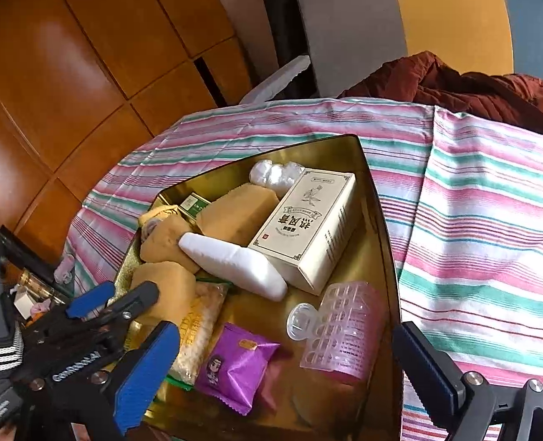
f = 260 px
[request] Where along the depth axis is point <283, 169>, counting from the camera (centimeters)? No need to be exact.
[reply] 28
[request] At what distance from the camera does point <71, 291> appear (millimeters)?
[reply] 397
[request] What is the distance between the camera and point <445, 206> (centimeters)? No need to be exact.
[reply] 21
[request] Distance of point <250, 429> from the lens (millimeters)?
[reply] 147
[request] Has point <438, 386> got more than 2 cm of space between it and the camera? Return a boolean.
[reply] true
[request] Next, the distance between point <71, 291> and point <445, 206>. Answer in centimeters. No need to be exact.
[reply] 64
